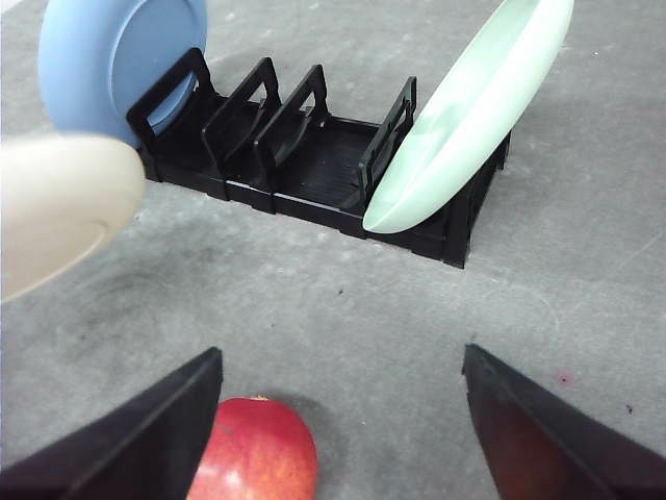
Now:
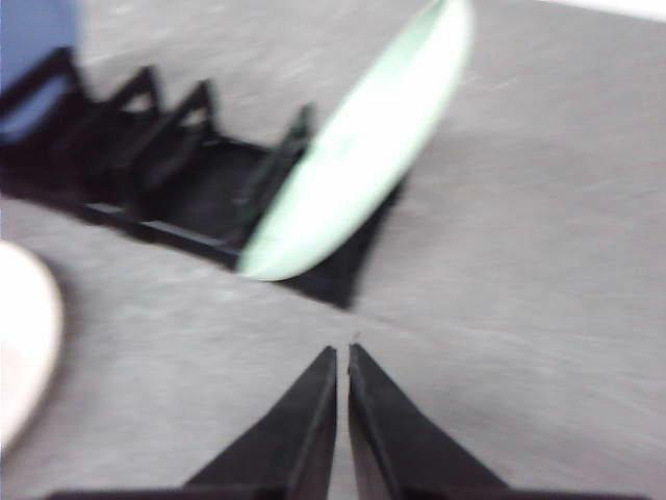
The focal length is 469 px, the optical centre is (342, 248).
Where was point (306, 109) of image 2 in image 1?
[414, 83]
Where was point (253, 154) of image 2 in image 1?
[362, 131]
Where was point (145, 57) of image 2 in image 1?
[257, 54]
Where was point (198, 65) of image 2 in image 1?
[301, 58]
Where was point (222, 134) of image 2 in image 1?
[332, 115]
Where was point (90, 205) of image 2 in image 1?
[226, 182]
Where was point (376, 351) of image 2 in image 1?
[491, 300]
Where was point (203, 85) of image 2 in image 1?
[320, 68]
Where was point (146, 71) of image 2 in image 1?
[268, 60]
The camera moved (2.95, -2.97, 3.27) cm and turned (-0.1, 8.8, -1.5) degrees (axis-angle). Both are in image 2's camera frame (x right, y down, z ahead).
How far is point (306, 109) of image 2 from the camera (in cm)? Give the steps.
Same point in image 1: (414, 83)
Lens distortion: small
With the camera's turn undone = (414, 83) rotated by (0.1, -8.8, 1.5) degrees = (346, 85)
Parallax in x = 346 − 306 = 40 px
Pixels from centre = 346 − 342 = 4 px
Depth = (focal length × move right − pixels from centre × move ahead) ÷ parallax = (469 × 2.95 − 4 × 3.27) ÷ 40 = (1383.55 − 13.08) ÷ 40 = 1370.47 ÷ 40 = 34.3 cm
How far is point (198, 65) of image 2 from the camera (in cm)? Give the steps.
Same point in image 1: (301, 58)
Lens distortion: small
With the camera's turn undone = (301, 58) rotated by (0.1, -8.8, 1.5) degrees = (232, 50)
Parallax in x = 232 − 198 = 34 px
Pixels from centre = 232 − 342 = -110 px
Depth = (focal length × move right − pixels from centre × move ahead) ÷ parallax = (469 × 2.95 − (-110) × 3.27) ÷ 34 = (1383.55 − (-359.7)) ÷ 34 = 1743.25 ÷ 34 = 51.3 cm
